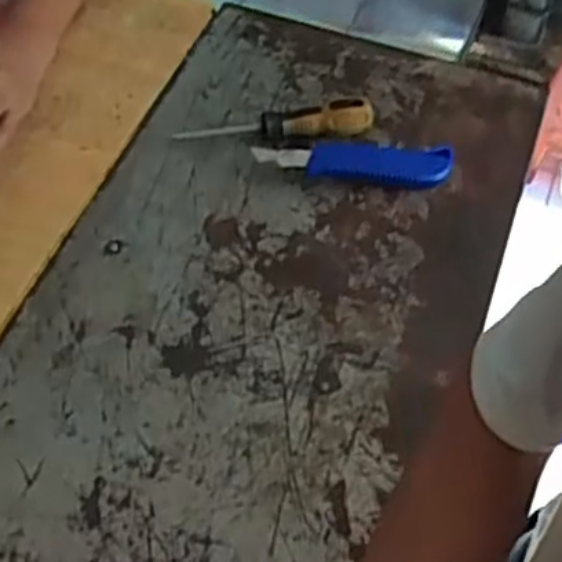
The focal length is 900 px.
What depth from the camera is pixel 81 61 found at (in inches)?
33.99

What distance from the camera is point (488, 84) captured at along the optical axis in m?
0.864

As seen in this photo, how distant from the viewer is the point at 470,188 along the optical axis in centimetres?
78.8

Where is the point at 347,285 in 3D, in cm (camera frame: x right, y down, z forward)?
(5.4, 0.4, 72.5)

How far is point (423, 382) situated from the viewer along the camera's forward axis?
67.4cm

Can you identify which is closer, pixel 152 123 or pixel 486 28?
pixel 152 123

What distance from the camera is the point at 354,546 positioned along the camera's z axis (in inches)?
23.69

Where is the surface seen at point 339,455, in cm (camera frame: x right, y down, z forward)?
(4.1, 12.3, 64.1)

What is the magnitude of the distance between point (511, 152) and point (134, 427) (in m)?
0.410

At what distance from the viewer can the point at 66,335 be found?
691mm

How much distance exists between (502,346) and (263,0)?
2028 mm

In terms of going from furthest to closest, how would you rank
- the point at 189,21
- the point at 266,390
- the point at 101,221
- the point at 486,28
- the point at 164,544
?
1. the point at 486,28
2. the point at 189,21
3. the point at 101,221
4. the point at 266,390
5. the point at 164,544

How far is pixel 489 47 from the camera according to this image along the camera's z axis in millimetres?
2120

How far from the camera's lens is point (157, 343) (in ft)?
2.264

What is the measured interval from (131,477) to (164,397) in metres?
0.064

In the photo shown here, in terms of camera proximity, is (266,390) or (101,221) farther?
(101,221)

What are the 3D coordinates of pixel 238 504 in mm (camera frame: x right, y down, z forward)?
(-29, 152, 619)

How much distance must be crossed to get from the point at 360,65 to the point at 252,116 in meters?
0.126

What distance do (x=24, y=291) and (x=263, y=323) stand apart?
0.630 ft

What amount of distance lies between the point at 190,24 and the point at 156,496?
0.517 metres

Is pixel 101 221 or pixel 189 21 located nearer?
pixel 101 221

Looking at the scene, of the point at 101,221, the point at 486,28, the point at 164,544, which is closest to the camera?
the point at 164,544

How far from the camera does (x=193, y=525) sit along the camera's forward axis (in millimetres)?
608
